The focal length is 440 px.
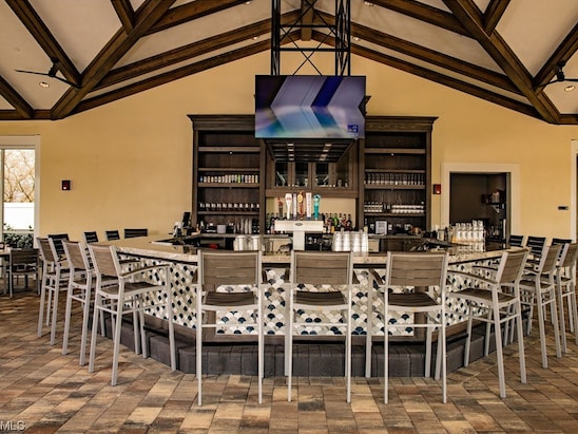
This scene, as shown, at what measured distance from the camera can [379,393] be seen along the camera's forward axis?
10.5 ft

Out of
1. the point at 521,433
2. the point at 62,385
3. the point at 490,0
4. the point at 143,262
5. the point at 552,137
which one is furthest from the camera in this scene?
the point at 552,137

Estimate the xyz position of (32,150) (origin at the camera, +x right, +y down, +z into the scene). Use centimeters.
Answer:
(-484, -125, 840)

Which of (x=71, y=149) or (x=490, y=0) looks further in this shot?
(x=71, y=149)

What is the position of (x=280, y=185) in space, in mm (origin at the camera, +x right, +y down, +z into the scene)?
(-151, -538, 7534)

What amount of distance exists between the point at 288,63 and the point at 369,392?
21.1 ft

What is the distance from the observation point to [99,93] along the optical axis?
801 centimetres

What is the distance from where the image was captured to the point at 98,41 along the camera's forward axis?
20.5 feet

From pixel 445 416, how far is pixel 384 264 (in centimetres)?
114

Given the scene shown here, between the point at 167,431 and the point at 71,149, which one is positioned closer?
the point at 167,431

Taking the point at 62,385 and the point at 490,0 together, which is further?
the point at 490,0

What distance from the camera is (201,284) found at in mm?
3013

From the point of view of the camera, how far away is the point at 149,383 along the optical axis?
3.34m

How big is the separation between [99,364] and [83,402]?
78 centimetres

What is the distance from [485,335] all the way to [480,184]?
20.5 feet

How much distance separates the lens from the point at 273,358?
3.49 metres

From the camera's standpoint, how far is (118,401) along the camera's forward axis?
3.04 m

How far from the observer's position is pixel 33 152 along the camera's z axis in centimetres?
843

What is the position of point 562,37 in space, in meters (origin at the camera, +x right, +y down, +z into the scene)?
(3.64, -2.39, 5.85)

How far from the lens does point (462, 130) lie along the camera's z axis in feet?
26.6

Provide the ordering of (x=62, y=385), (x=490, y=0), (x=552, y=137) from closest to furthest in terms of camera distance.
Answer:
(x=62, y=385) → (x=490, y=0) → (x=552, y=137)

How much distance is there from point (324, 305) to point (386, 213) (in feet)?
15.9

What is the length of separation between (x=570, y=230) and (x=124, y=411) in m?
8.21
